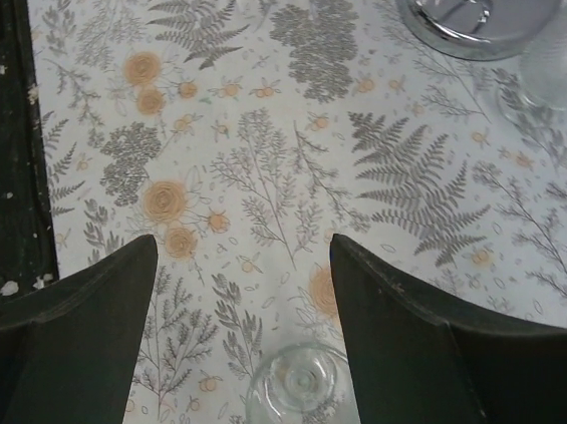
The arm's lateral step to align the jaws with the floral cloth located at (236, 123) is 0.01 m left.
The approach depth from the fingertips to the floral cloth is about 0.21 m.
